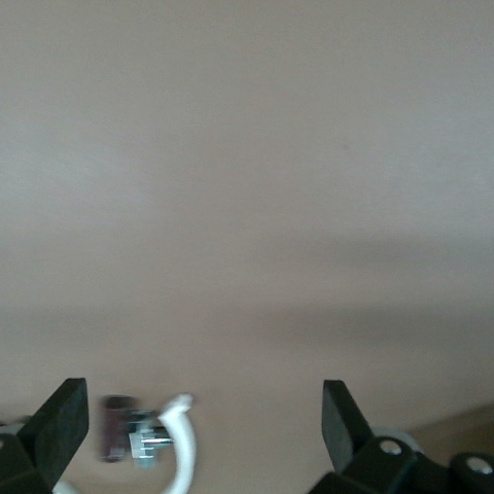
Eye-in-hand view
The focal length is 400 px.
fingers to the handle forward along the gripper's axis ... 9.2 in.
sideways offset of the handle from fingertips ... Left: 1.8 in.
